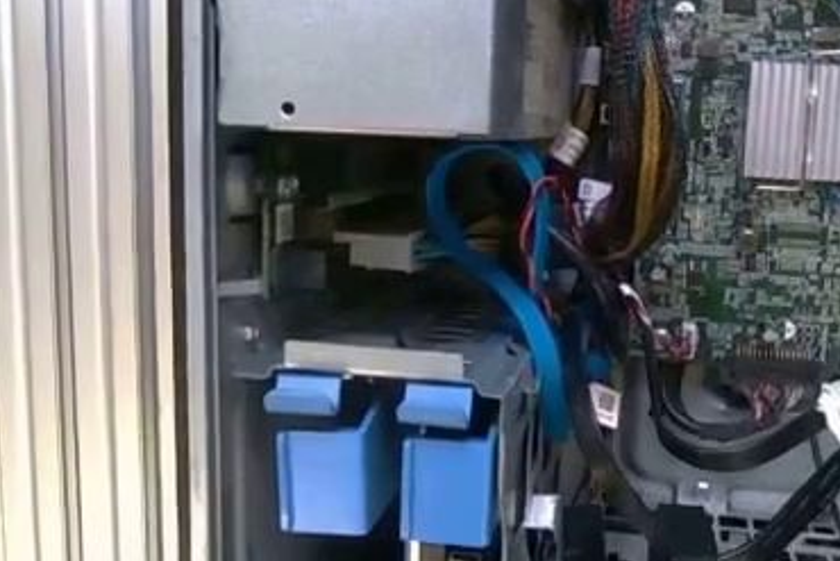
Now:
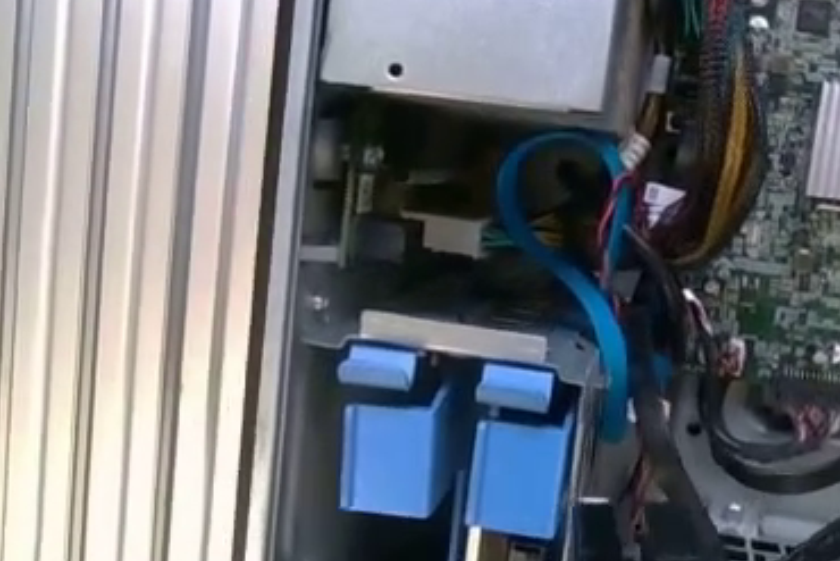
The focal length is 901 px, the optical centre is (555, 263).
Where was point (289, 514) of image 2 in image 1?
[239, 537]
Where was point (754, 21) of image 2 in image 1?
[680, 7]
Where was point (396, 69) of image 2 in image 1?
[288, 107]
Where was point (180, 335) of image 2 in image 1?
[153, 355]
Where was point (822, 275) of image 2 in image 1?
[768, 254]
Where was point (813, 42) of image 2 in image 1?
[741, 22]
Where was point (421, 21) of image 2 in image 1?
[308, 58]
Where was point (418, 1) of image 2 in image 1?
[303, 38]
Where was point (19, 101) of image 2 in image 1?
out of view
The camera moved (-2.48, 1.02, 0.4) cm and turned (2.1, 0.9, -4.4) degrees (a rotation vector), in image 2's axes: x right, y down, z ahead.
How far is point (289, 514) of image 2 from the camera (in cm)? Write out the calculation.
Match in image 1: (239, 537)
Lens distortion: small
Corrected for the turn = (239, 537) rotated by (-2.1, -0.9, 4.4) degrees = (198, 549)
Disparity in x = 198 - 289 = -91 px
Pixels from centre = 198 - 555 = -357 px
Depth = (focal length * move right - pixels from centre * move ahead) / disparity = (901 * (-2.48) - (-357) * 0.4) / (-91) = (-2234.48 - (-142.8)) / (-91) = -2091.68 / (-91) = 23.0 cm
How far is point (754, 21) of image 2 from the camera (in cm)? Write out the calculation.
Match in image 1: (680, 7)
Lens distortion: small
Corrected for the turn = (680, 7) rotated by (-2.1, -0.9, 4.4) degrees = (682, 52)
Disparity in x = 682 - 754 = -72 px
Pixels from centre = 682 - 555 = 127 px
Depth = (focal length * move right - pixels from centre * move ahead) / disparity = (901 * (-2.48) - 127 * 0.4) / (-72) = (-2234.48 - 50.8) / (-72) = -2285.28 / (-72) = 31.7 cm
